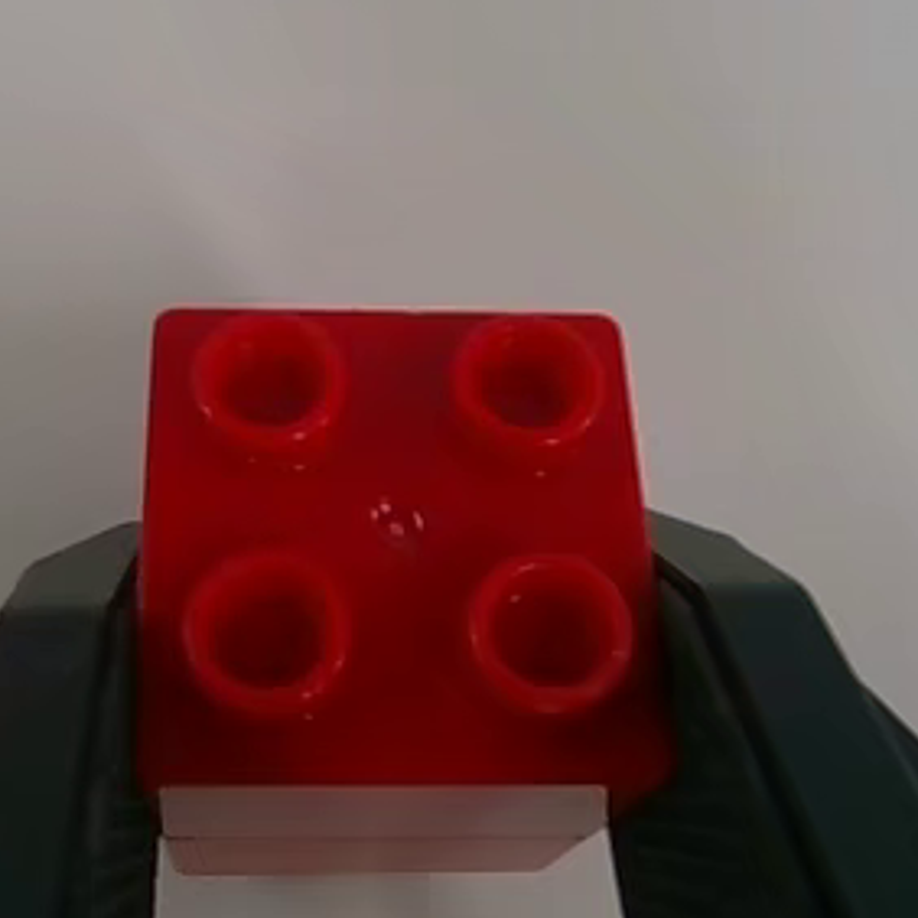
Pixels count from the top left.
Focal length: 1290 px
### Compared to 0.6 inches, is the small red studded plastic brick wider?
Yep

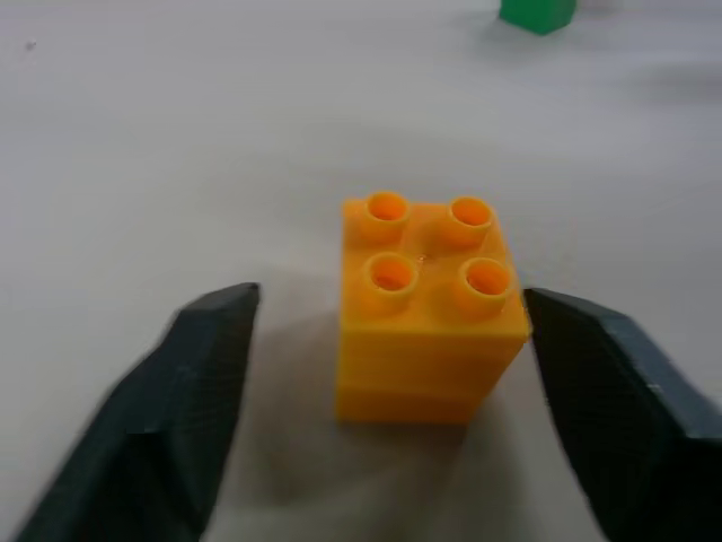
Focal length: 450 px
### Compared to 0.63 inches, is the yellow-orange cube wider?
Yep

